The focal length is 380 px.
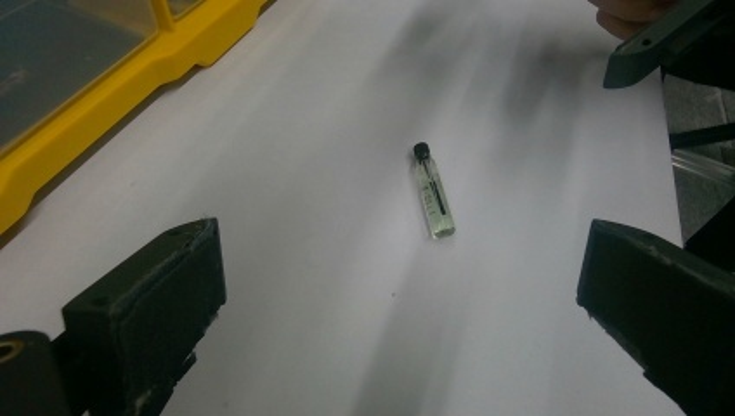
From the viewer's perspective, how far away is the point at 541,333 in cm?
15.9

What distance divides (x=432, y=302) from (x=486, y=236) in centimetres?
4.5

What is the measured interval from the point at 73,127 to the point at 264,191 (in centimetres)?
8.2

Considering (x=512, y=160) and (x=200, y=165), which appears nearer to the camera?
(x=200, y=165)

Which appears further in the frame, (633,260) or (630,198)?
(630,198)

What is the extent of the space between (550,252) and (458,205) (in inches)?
1.93

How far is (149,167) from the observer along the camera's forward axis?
177mm

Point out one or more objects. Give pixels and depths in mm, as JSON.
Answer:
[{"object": "vial", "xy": [434, 189], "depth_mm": 185}]

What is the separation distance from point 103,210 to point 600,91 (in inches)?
11.97

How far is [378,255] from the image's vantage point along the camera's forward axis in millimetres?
169

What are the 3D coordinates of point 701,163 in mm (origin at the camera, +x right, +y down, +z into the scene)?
(1063, -142, 1190)

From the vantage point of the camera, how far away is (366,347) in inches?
5.76

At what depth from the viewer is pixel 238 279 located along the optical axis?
0.504 feet

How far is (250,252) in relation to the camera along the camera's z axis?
16.1 centimetres

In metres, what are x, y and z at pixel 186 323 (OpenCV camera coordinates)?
(-0.035, 0.022, 0.073)

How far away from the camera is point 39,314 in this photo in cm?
13.6

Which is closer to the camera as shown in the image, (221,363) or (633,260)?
(633,260)

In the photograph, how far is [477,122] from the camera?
22.5 centimetres
